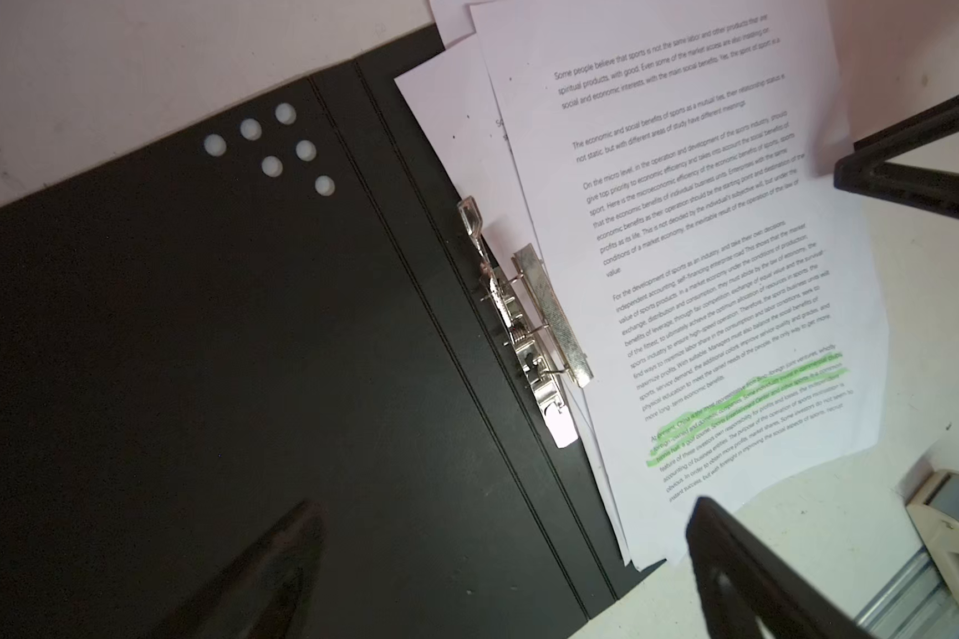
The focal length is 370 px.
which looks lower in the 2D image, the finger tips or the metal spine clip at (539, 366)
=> the finger tips
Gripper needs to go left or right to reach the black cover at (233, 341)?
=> left
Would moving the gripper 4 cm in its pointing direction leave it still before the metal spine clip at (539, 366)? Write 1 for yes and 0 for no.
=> 1
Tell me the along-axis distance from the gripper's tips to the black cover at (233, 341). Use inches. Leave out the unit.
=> 3.0
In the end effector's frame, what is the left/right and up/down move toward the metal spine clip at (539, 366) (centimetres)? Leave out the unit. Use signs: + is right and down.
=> 2.3, 2.3
